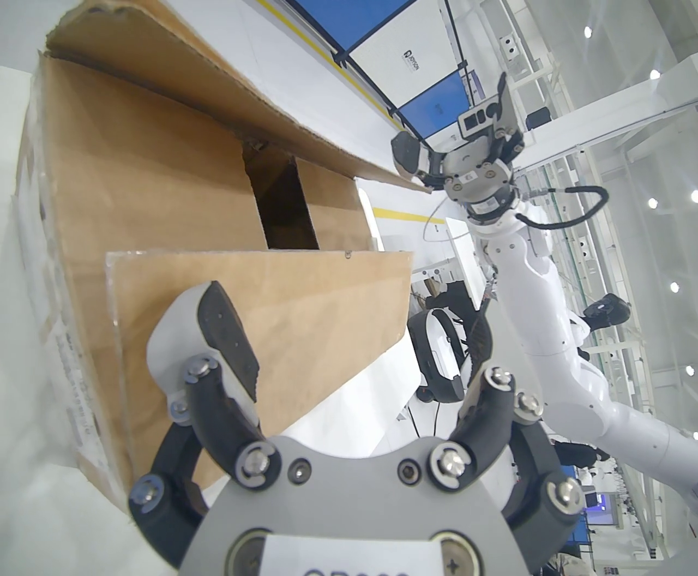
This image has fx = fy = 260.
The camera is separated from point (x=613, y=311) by 152cm.
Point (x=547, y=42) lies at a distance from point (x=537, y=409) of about 773cm.
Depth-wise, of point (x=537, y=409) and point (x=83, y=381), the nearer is point (x=537, y=409).
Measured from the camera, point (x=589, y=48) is 422cm away.
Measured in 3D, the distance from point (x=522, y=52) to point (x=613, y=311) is 607cm.
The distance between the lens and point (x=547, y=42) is 464cm.
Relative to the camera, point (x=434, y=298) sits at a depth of 262cm.
